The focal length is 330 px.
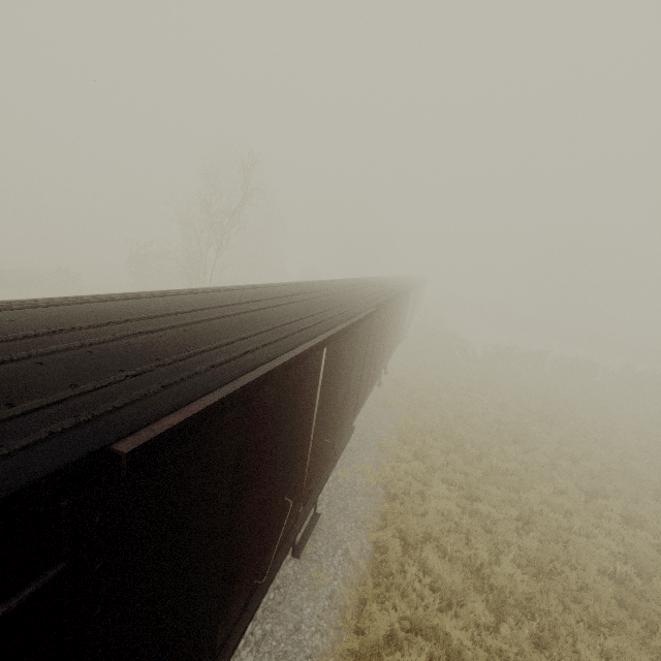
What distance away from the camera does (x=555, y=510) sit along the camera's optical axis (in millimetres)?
9961

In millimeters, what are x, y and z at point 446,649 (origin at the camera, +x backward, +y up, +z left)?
(-6012, -5796, -2113)

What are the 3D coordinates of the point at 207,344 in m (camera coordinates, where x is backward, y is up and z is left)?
(-3.30, -0.14, 1.23)

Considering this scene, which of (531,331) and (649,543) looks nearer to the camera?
(649,543)

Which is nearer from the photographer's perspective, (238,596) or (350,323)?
(238,596)

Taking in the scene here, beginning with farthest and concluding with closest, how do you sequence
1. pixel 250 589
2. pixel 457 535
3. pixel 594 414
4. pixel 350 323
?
pixel 594 414, pixel 457 535, pixel 350 323, pixel 250 589

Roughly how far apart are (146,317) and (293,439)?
261 centimetres

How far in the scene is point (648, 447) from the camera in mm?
14312

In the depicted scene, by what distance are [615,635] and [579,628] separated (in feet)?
1.87

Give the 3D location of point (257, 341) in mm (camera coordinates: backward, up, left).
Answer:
(-3824, -125, 843)

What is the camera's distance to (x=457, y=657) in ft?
18.7

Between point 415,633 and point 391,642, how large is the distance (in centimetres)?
57

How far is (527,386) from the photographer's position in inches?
812

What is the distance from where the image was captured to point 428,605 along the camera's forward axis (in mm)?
6430

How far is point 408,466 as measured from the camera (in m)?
10.7

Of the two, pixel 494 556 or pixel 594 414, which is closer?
pixel 494 556

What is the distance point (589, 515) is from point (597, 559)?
184cm

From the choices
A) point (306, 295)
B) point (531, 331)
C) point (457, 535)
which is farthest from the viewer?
point (531, 331)

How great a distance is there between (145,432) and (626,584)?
11.2 metres

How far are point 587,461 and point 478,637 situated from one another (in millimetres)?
10004

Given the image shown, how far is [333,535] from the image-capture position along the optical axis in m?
7.48

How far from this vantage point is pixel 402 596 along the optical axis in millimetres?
6812
